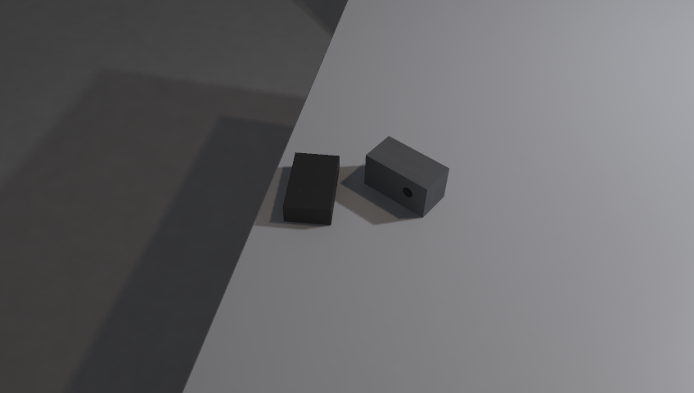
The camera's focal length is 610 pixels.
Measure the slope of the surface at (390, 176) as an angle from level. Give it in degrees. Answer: 90
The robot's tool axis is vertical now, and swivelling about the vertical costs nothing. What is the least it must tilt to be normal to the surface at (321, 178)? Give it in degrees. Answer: 0
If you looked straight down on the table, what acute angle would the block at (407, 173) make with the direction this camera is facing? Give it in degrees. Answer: 52
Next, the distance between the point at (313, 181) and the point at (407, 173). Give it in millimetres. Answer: 114
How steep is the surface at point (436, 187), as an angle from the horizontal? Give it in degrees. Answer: 89
